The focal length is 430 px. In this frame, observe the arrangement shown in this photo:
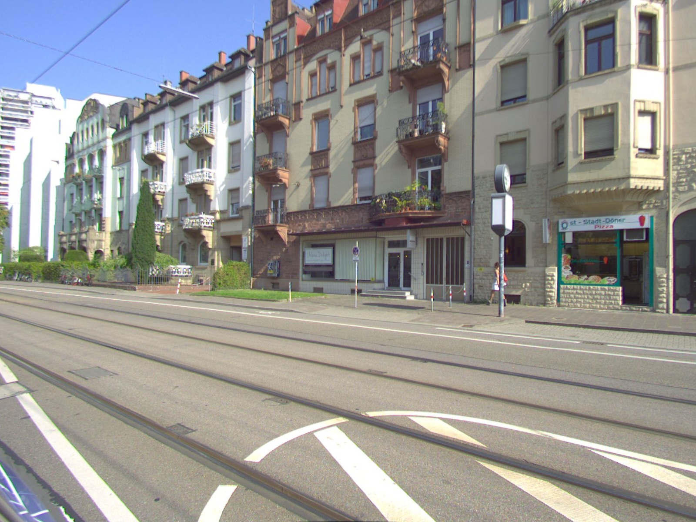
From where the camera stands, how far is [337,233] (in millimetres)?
24590

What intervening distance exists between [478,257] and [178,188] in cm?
2800

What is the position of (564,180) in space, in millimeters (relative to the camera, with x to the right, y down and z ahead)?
(8329, -2993, 16626)

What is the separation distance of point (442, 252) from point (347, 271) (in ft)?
19.5

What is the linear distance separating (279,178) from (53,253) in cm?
4978

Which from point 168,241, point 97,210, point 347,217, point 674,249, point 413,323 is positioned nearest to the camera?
point 413,323

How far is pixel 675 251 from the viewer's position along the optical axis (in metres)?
15.3

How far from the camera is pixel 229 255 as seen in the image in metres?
33.5

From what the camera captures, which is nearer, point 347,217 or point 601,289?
point 601,289

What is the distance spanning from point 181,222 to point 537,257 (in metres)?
30.1

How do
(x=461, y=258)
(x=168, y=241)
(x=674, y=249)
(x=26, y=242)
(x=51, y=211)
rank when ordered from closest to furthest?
(x=674, y=249) → (x=461, y=258) → (x=168, y=241) → (x=51, y=211) → (x=26, y=242)

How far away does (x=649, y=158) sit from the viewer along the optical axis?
600 inches

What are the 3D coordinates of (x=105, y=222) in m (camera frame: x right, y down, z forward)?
(-25.96, -3.97, 46.41)

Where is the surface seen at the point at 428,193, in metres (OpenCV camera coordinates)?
(3.92, -3.18, 21.13)

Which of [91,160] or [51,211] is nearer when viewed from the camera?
[91,160]

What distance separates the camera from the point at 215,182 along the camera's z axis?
109 feet

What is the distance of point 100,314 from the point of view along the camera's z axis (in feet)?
46.9

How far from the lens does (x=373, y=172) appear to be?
23840mm

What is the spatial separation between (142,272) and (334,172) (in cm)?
1535

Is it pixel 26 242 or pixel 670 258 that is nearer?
pixel 670 258

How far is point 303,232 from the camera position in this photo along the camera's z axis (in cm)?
2714

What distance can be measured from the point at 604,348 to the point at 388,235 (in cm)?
1407

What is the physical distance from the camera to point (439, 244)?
70.3 feet
